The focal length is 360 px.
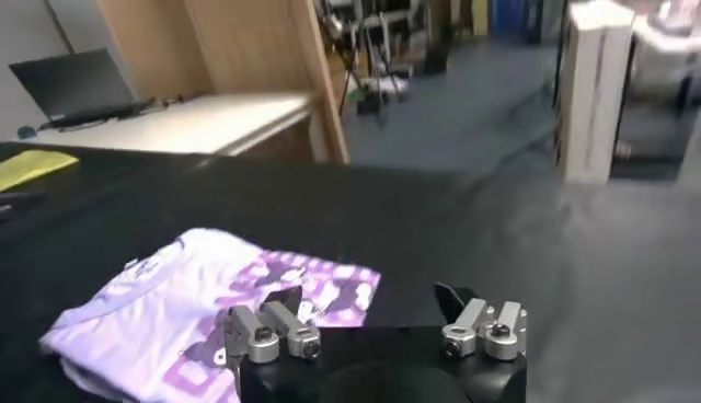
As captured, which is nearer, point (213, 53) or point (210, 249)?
point (210, 249)

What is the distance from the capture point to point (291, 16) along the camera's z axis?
145.0 cm

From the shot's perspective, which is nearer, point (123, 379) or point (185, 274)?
point (123, 379)

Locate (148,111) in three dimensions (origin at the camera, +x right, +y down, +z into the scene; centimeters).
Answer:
(-86.9, -41.0, 152.4)

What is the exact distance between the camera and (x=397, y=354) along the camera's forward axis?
149 millimetres

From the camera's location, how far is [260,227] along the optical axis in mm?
495

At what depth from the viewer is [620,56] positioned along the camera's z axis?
35.94 inches

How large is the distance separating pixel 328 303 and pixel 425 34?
21.270 ft

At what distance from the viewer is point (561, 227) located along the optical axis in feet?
1.25

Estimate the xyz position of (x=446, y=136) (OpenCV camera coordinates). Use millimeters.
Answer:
(755, -571, 2894)

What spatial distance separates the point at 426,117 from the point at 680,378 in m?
3.35

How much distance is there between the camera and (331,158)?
1.36 metres

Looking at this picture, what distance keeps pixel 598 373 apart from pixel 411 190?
31.0 centimetres

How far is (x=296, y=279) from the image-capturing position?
0.33 meters

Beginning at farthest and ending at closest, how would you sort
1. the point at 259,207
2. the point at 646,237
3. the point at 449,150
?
the point at 449,150 > the point at 259,207 > the point at 646,237

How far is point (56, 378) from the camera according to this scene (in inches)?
12.58

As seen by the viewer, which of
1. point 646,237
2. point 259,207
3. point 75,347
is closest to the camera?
point 75,347

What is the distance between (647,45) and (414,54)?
484.5 centimetres

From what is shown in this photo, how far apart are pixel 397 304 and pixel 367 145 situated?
2.79 meters

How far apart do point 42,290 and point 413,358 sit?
51.5 cm

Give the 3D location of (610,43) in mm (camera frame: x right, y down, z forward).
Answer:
(659, -418, 909)

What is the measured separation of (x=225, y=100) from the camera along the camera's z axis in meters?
1.44

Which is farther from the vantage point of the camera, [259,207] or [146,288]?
[259,207]
